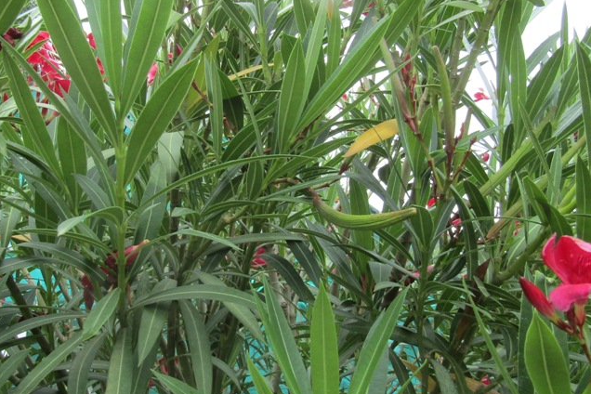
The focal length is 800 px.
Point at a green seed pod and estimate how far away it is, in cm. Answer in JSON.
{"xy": [361, 218], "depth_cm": 63.4}
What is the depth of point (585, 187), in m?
0.612
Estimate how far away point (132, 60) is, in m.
0.583
